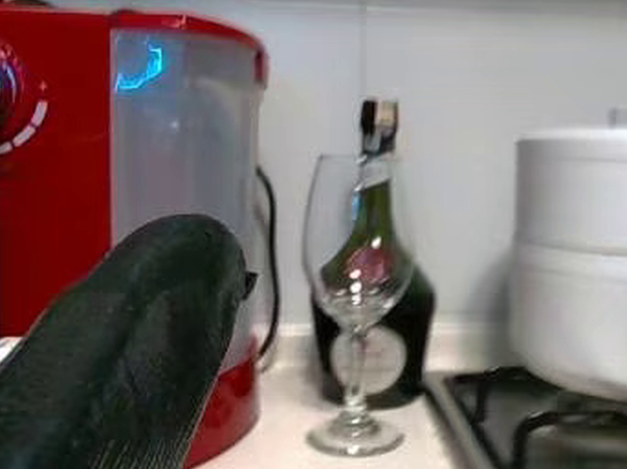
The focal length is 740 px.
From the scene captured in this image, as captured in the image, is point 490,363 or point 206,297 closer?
point 206,297

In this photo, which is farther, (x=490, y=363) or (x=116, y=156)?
(x=490, y=363)

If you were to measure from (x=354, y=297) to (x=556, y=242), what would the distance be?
0.459 ft

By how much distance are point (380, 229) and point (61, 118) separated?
0.763ft

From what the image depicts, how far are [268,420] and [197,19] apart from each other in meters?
0.284

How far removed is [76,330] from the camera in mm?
70

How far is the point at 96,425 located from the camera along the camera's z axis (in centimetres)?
6.4

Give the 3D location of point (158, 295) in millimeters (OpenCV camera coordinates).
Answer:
(-15, 6, 78)

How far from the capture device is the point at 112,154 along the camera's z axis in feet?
1.459

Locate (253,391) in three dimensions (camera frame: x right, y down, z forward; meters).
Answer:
(-0.040, 0.110, 0.539)

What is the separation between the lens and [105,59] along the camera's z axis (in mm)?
438

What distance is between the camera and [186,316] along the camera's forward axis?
0.084 metres

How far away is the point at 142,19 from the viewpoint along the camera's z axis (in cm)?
43.9

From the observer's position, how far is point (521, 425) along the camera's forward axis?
434 mm

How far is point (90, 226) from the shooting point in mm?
447

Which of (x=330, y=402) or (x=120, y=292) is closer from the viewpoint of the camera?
(x=120, y=292)

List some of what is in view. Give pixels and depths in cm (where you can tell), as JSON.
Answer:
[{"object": "wine bottle", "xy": [407, 332], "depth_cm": 55.8}, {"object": "wine glass", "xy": [358, 297]}]
